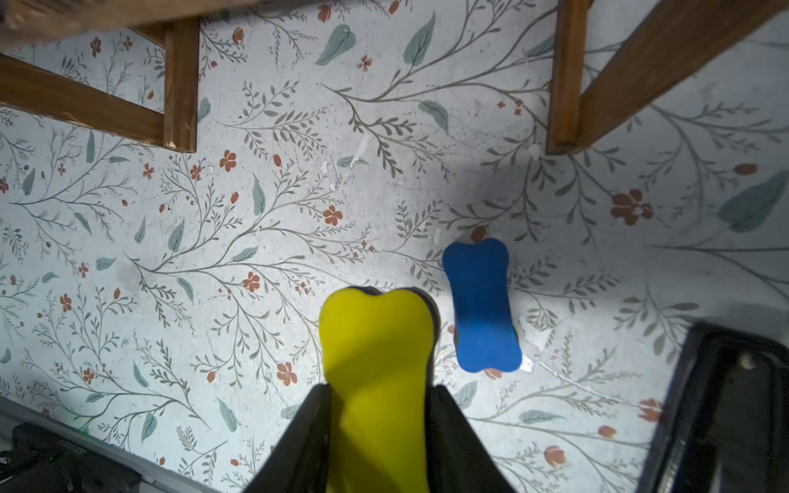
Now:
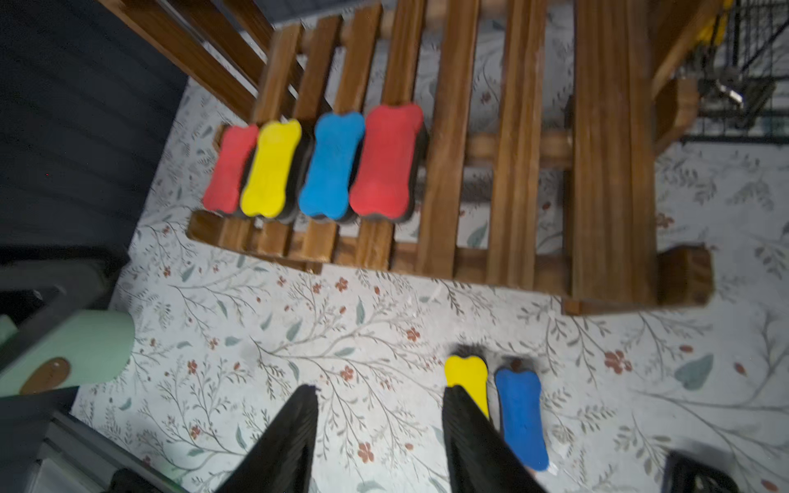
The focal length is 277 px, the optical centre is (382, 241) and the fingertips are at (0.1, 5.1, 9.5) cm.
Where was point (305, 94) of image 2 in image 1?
out of view
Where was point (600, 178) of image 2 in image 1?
out of view
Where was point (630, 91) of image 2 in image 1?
out of view
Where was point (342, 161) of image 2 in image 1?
out of view
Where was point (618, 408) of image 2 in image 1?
[625, 274]
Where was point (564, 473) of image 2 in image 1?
[541, 367]
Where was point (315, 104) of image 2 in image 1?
out of view
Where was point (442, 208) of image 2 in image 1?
out of view
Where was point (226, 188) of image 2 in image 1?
out of view
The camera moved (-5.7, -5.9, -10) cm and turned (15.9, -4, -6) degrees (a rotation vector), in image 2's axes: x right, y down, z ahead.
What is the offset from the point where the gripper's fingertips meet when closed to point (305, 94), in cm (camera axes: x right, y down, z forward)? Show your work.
Same point in image 1: out of view, so can't triangulate
Estimated depth ≈ 23.7 cm
Right of the camera ≈ -6.5 cm
Down from the camera ≈ -11.8 cm
Offset = (right, down, depth) - fingertips = (-6.5, -11.8, 23.7) - (0.1, 5.1, 9.5) = (-6.6, -16.9, 14.2) cm
Between the fingers? no
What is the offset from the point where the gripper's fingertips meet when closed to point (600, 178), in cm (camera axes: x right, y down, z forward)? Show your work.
Same point in image 1: out of view, so can't triangulate
Estimated depth ≈ 14.5 cm
Right of the camera ≈ 11.5 cm
Down from the camera ≈ -3.1 cm
Offset = (right, down, depth) - fingertips = (11.5, -3.1, 14.5) - (0.1, 5.1, 9.5) = (11.4, -8.2, 5.0) cm
Between the fingers? no
